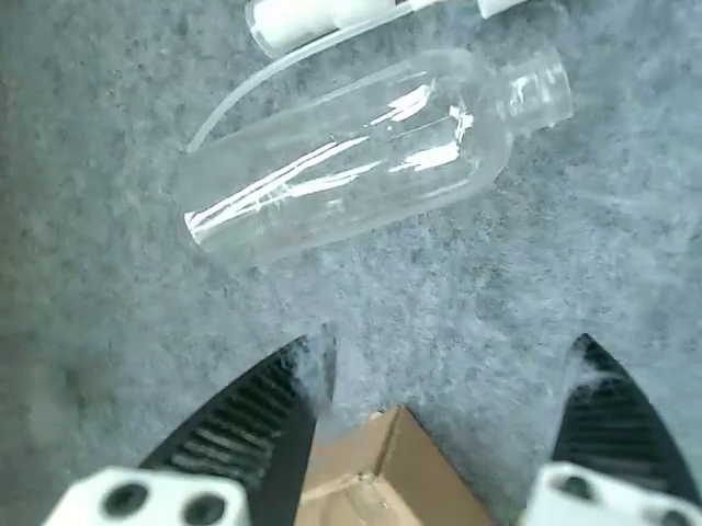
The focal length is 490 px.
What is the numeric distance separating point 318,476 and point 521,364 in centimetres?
7.9

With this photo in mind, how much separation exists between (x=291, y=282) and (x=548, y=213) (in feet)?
0.306

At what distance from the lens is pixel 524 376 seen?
0.172 metres

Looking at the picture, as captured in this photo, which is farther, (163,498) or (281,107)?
(281,107)

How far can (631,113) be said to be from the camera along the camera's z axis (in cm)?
14.0

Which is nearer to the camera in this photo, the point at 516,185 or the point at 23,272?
the point at 516,185

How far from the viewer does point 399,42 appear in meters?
0.152

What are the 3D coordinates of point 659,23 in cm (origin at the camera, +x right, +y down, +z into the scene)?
(8.3, -6.4, 13.2)

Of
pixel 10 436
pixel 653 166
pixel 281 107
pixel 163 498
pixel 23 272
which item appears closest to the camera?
pixel 163 498

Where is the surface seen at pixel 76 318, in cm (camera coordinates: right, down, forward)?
(-12.4, 2.6, 22.4)

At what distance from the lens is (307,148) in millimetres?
170

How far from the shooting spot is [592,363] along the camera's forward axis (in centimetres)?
10.1

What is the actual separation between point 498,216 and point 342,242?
5.4cm

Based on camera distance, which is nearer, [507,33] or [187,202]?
[507,33]

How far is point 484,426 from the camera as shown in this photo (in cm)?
18.3

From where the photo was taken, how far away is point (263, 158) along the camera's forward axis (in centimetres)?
17.6

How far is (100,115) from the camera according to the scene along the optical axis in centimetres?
18.9

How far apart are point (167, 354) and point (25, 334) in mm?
78

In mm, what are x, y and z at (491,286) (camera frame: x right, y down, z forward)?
(47, 8, 166)

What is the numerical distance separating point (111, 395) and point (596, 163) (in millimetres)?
223

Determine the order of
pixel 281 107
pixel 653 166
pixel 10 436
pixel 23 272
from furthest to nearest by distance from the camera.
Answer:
pixel 10 436 → pixel 23 272 → pixel 281 107 → pixel 653 166

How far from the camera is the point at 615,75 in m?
0.139
